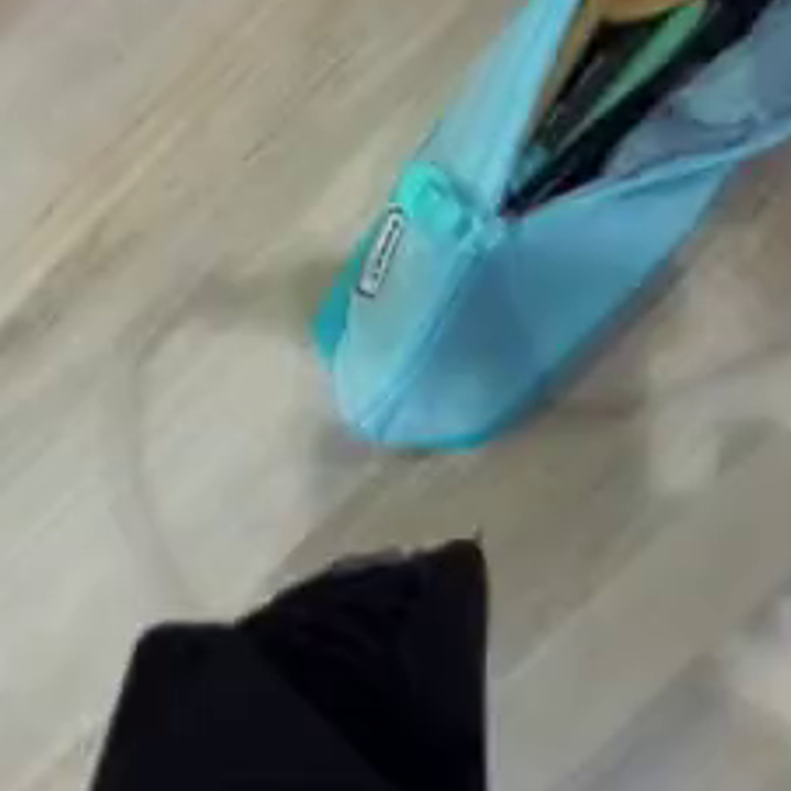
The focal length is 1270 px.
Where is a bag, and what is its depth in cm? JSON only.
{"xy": [488, 281], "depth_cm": 39.3}
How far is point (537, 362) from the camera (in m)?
0.449
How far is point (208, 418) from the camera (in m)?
0.485
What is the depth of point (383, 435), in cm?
43.0
